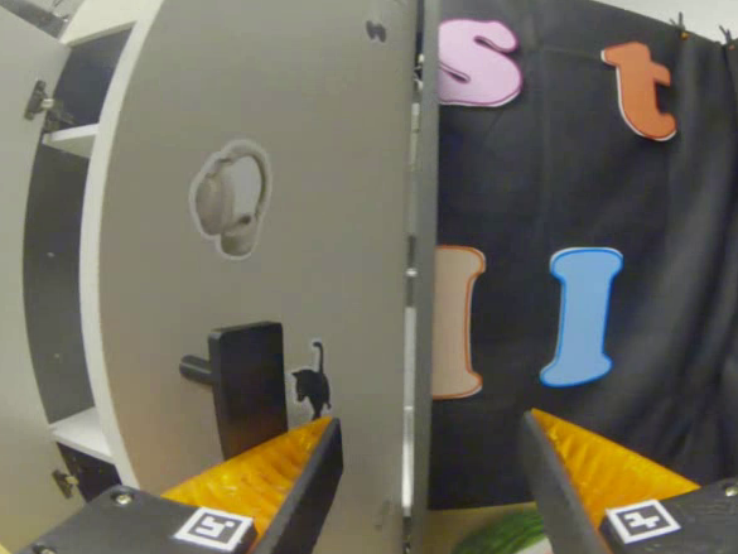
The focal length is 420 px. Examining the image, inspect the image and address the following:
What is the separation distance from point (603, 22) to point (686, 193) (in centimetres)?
50.6

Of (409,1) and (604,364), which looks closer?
(409,1)

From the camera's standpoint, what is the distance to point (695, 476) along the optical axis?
65.6cm

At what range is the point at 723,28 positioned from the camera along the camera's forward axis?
2.002ft

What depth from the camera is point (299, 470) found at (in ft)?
0.36

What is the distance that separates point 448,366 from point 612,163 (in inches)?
21.81

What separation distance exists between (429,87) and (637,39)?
798mm

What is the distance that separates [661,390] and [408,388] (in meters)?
0.72

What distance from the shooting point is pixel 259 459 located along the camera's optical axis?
0.11 m

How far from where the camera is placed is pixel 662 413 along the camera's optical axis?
692 mm

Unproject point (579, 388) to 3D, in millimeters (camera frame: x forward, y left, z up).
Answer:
(704, -413, -262)

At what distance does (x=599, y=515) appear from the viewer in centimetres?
6.8

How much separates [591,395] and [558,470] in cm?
75.8

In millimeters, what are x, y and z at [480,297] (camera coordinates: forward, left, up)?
(700, -197, -42)

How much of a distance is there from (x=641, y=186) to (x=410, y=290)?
64.4cm

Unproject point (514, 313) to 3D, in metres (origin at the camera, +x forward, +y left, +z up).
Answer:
(0.699, -0.262, -0.079)

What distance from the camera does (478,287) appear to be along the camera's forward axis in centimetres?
69.8

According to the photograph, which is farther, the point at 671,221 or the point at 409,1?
the point at 671,221

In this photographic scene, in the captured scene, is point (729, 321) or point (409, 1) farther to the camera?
point (729, 321)

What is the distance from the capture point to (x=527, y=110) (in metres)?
0.66

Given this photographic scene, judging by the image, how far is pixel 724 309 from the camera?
651 mm
